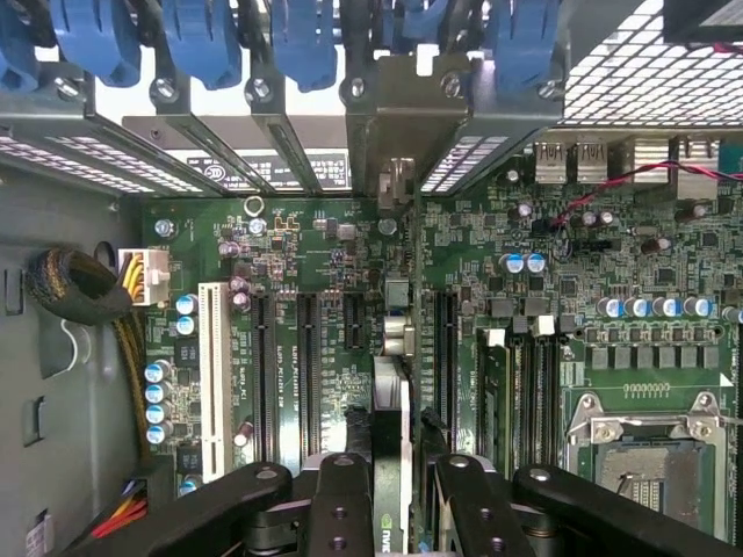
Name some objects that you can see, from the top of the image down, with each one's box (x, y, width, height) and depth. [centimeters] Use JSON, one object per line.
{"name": "blue plastic clip", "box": [50, 0, 92, 87], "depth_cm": 8.3}
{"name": "blue plastic clip", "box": [163, 0, 78, 91], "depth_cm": 8.2}
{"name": "blue plastic clip", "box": [270, 0, 68, 92], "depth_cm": 8.5}
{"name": "blue plastic clip", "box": [483, 0, 77, 94], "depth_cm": 8.5}
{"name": "blue plastic clip", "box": [403, 0, 45, 43], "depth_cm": 8.8}
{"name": "red black wire", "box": [551, 160, 192, 67], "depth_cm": 19.0}
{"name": "green computer motherboard", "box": [144, 178, 599, 363], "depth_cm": 20.9}
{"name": "white power connector", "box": [118, 248, 53, 58], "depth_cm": 18.7}
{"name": "blue silver capacitor", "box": [524, 253, 23, 21], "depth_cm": 20.1}
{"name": "blue silver capacitor", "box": [499, 253, 26, 22], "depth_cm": 20.2}
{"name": "white expansion slot", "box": [199, 283, 34, 199], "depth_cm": 19.6}
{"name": "black expansion slot", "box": [434, 292, 25, 158], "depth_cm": 20.6}
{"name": "black expansion slot", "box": [297, 294, 25, 168], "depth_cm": 20.6}
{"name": "black expansion slot", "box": [251, 294, 28, 168], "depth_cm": 20.3}
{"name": "black expansion slot", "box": [342, 294, 24, 55], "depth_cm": 20.5}
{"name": "blue silver capacitor", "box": [175, 316, 21, 19], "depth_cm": 20.0}
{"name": "blue silver capacitor", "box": [144, 360, 28, 23], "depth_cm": 20.0}
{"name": "blue silver capacitor", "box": [144, 382, 27, 22], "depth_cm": 19.9}
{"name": "blue silver capacitor", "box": [146, 421, 27, 23], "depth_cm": 19.8}

